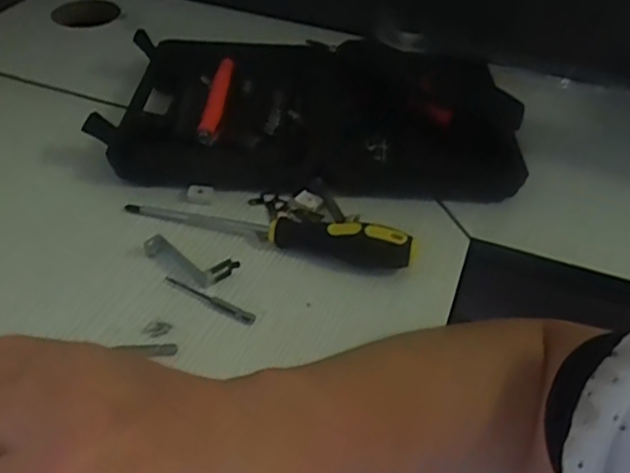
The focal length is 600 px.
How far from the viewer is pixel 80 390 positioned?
0.533 feet

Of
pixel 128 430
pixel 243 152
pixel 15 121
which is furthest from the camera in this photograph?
pixel 15 121

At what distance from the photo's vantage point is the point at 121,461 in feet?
0.50

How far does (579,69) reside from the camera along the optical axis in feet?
1.98

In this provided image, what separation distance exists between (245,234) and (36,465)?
1.026 ft

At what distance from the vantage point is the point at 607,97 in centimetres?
59.8

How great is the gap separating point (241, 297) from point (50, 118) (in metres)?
0.29

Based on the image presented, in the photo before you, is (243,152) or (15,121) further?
(15,121)

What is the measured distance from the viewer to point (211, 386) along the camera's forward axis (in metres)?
0.21

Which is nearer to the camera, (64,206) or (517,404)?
(517,404)

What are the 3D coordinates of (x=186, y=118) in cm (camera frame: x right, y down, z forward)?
(-10.9, -10.0, 50.9)

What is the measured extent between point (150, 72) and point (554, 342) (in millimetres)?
455

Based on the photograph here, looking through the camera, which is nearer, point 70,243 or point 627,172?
point 70,243

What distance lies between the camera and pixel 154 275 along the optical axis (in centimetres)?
42.1

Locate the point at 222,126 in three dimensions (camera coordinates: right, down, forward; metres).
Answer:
(-0.081, -0.096, 0.523)

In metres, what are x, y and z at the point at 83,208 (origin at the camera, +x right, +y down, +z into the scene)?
(-0.184, -0.022, 0.474)

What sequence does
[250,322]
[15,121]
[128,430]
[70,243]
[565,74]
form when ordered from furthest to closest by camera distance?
1. [565,74]
2. [15,121]
3. [70,243]
4. [250,322]
5. [128,430]

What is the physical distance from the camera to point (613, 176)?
0.55 m

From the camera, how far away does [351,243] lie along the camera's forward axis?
0.42 m

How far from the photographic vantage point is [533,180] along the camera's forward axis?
1.700 ft

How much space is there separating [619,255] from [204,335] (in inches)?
15.86

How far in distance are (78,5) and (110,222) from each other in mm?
423

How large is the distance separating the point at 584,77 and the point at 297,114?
30.4 centimetres
